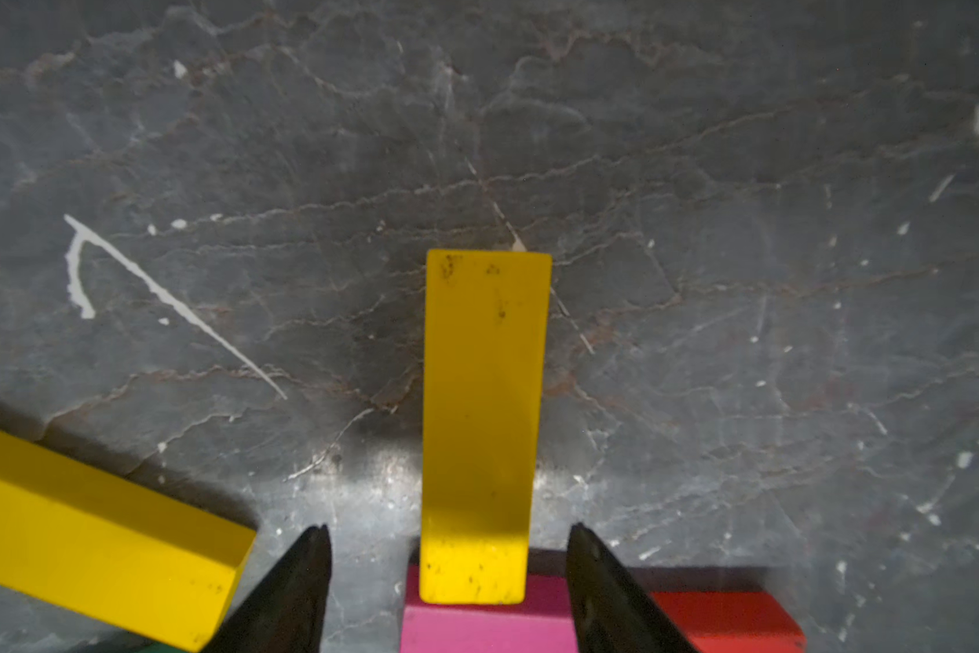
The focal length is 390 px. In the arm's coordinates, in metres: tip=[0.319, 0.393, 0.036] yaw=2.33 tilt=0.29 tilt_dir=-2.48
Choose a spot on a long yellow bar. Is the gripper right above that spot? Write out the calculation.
Long yellow bar: at (31, 520)
Spot straight below the gripper: (461, 524)
Gap right in the picture ≈ -0.110 m
Gap up in the picture ≈ 0.001 m
Picture right, in the arm's axes = (cos(yaw), sin(yaw)) = (cos(2.33), sin(2.33)) = (-0.688, 0.725)
Picture up, in the arm's axes = (-sin(yaw), cos(yaw)) = (-0.725, -0.688)
Move = gap right × picture right + gap up × picture up = -0.110 × (-0.688, 0.725) + 0.001 × (-0.725, -0.688) = (0.075, -0.080) m
Target = tip + move = (0.319, 0.393) + (0.075, -0.080) = (0.394, 0.313) m
Length of the move = √(0.075² + (-0.080)²) = 0.110 m
Lined up (within 0.02 m)? 0.110 ≥ 0.02, so no
